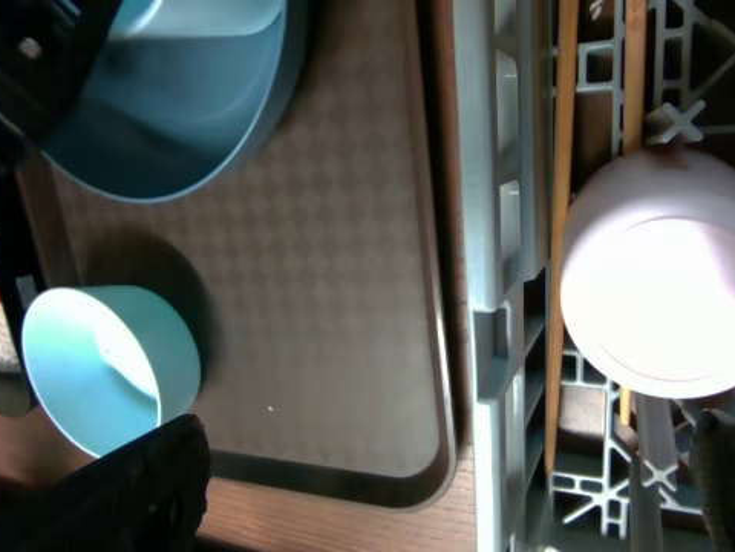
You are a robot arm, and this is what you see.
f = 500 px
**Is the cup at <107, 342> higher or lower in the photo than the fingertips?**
higher

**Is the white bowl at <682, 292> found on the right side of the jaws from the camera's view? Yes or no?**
yes

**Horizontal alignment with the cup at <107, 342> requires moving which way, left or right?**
left

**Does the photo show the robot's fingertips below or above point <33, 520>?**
above

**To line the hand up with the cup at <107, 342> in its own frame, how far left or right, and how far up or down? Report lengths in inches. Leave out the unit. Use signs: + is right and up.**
-9.5, -4.9

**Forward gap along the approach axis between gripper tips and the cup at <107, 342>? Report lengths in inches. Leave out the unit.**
9.1

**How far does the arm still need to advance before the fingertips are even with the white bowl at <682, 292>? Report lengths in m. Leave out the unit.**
0.039

